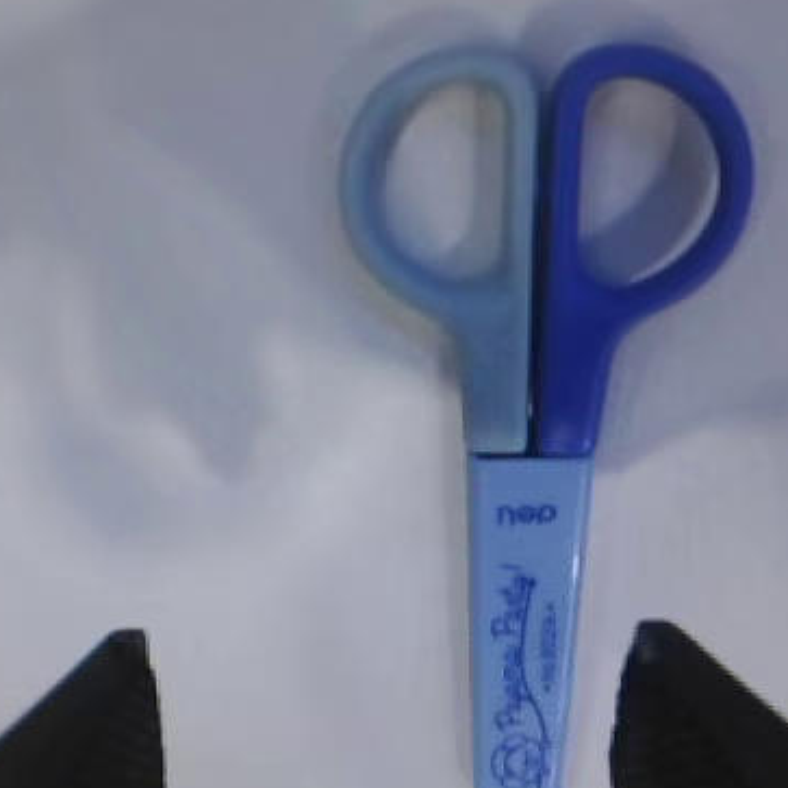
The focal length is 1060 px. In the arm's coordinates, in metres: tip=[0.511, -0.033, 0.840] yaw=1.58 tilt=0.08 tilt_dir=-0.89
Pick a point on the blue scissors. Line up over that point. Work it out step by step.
Blue scissors: pixel (535, 463)
Going straight down, the gripper lands at: (392, 466)
Offset right in the image ~ 0.020 m
Offset up in the image ~ 0.005 m
Image right, in the arm's axes = (cos(yaw), sin(yaw)) = (cos(1.58), sin(1.58)) = (-0.009, 1.000)
Image up, in the arm's axes = (-sin(yaw), cos(yaw)) = (-1.000, -0.009)
Move = offset right * image right + offset up * image up = 0.020 * (-0.009, 1.000) + 0.005 * (-1.000, -0.009) = (-0.005, 0.020) m
New position = tip + move = (0.511, -0.033) + (-0.005, 0.020) = (0.506, -0.013) m
Distance to move = sqrt((-0.005)**2 + 0.020**2) = 0.021 m
Lined up to begin with (within 0.02 m)? 0.021 >= 0.02, so no
